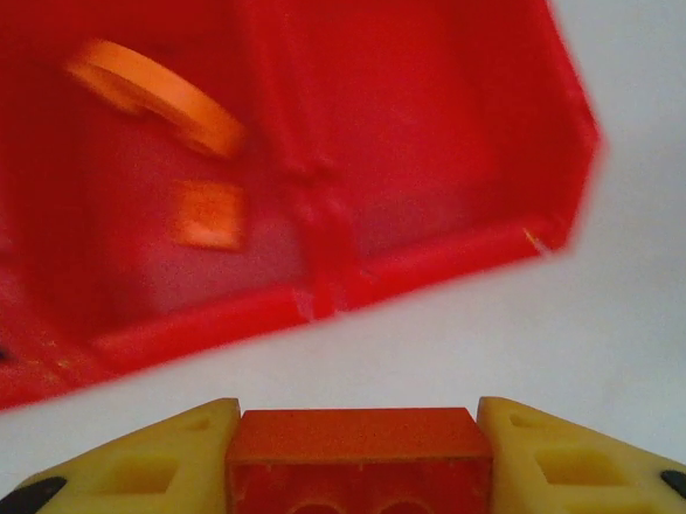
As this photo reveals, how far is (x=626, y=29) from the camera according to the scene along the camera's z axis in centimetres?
27.8

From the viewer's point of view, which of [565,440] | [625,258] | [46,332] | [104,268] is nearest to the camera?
[565,440]

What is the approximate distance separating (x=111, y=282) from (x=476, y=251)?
7.23 inches

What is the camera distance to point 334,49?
0.258 m

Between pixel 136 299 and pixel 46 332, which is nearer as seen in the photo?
pixel 46 332

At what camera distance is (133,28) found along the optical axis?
229 millimetres

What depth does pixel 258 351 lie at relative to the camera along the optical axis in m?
0.243

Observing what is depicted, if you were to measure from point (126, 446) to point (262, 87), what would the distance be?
143mm

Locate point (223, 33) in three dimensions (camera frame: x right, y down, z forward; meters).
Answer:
(-0.065, -0.122, 0.251)

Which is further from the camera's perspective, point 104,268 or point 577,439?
point 104,268

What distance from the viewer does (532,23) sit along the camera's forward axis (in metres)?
0.198

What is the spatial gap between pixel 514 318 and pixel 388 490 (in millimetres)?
200

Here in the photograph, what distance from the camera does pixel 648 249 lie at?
0.263 m

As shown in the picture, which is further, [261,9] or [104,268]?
[104,268]

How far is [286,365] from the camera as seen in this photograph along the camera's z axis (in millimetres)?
243

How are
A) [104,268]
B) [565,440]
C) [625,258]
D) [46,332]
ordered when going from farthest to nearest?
[625,258]
[104,268]
[46,332]
[565,440]

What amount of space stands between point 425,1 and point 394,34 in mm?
27

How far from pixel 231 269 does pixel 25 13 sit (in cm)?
14.3

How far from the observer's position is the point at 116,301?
23.8 centimetres

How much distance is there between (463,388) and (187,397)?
0.146 metres

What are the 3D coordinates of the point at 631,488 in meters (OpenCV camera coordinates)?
(0.038, 0.030, 0.058)

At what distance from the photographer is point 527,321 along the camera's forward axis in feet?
0.832

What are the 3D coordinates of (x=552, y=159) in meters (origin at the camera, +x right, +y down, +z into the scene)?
(0.097, -0.045, 0.210)
